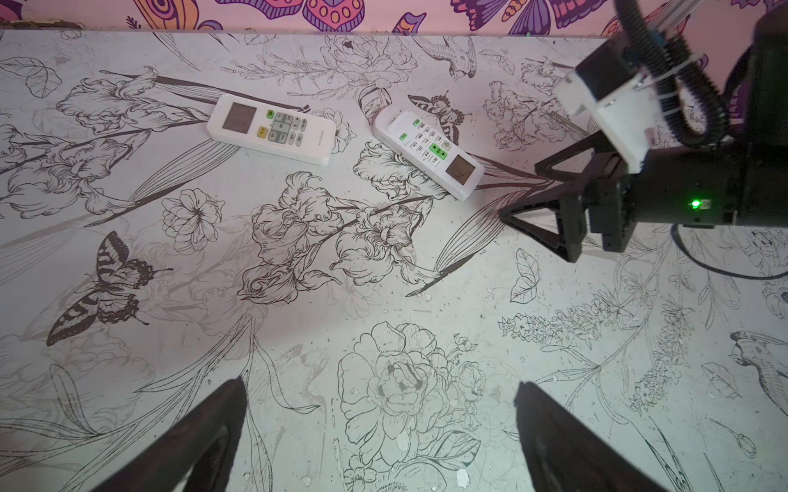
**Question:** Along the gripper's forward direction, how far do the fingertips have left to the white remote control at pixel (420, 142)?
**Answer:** Looks like 11.6 in.

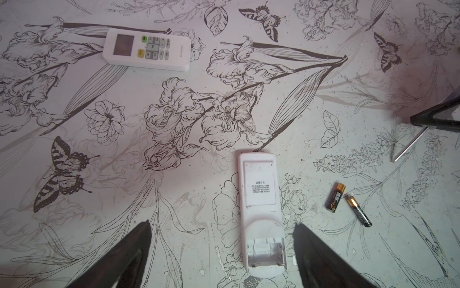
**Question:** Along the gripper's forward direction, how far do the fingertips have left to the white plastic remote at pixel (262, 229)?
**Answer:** Looks like 3.0 in.

